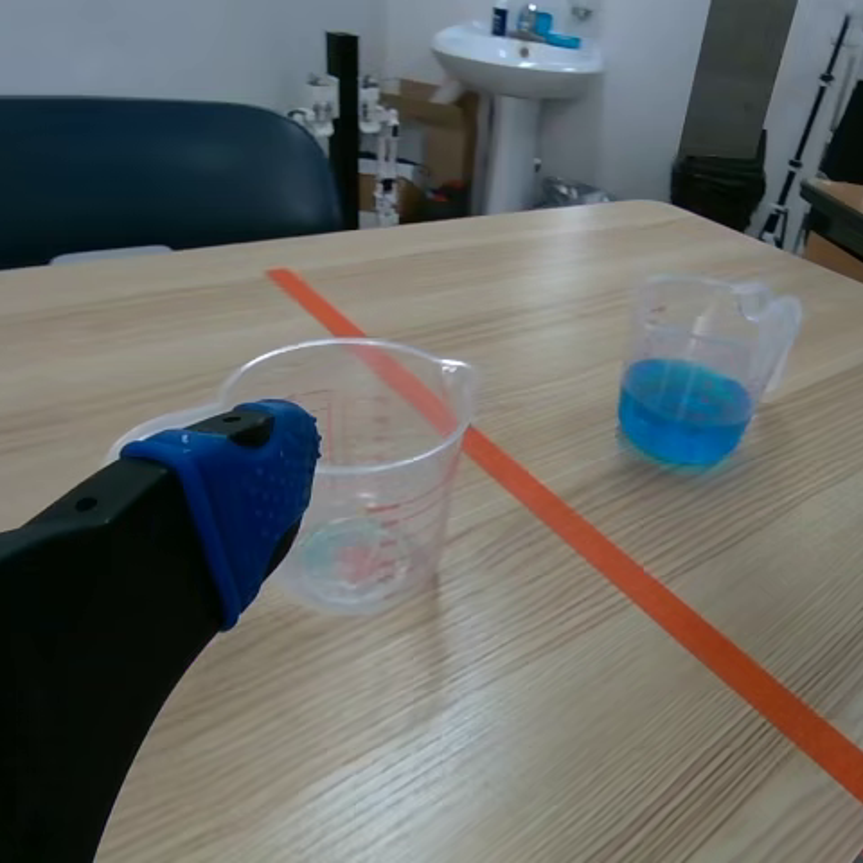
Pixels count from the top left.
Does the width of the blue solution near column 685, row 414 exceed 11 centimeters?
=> No.
